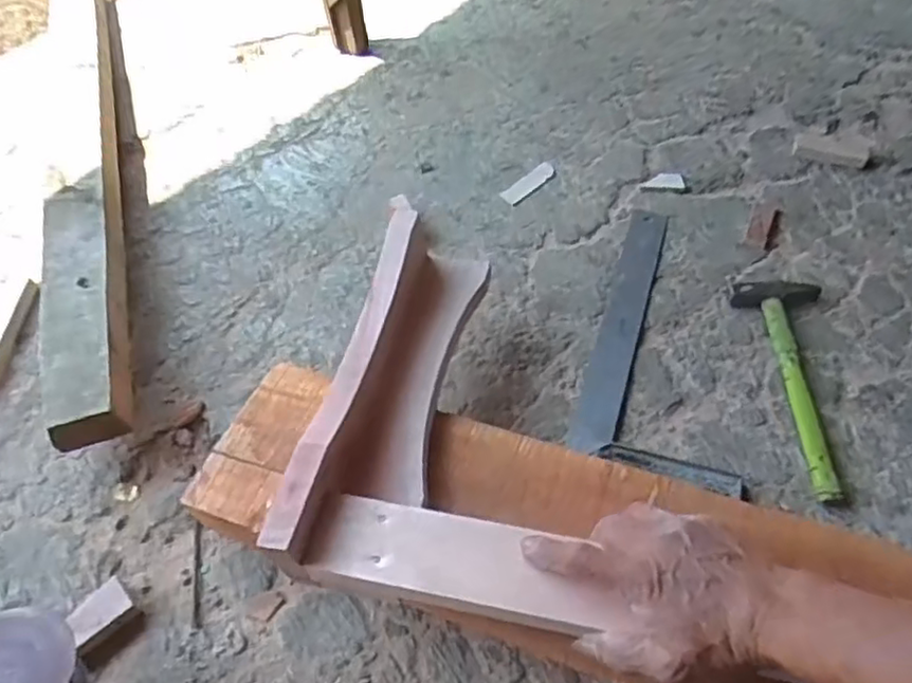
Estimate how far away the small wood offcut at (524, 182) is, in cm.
85.3
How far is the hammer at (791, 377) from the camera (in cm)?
66.1
